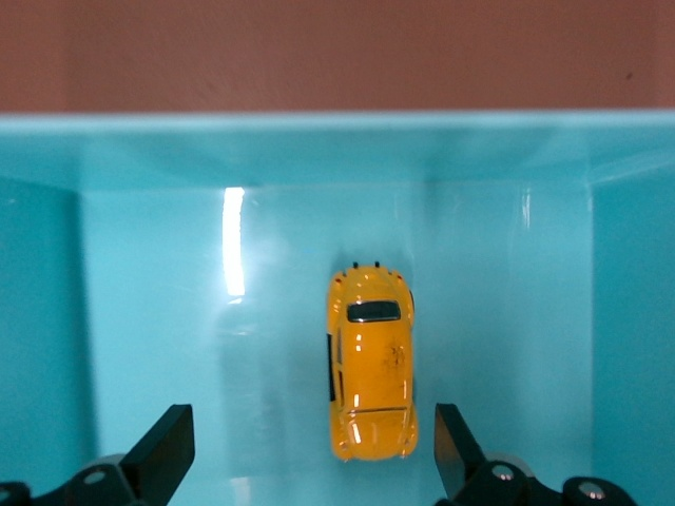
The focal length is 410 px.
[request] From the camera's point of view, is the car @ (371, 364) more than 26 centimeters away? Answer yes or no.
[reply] no
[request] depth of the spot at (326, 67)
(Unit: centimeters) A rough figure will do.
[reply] 22 centimeters
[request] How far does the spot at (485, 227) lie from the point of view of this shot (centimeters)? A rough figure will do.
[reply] 23 centimeters
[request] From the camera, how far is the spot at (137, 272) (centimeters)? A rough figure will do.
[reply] 22 centimeters
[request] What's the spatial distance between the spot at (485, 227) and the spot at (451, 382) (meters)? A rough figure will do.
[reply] 0.09 meters
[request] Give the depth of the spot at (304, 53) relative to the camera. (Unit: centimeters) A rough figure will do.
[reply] 22 centimeters
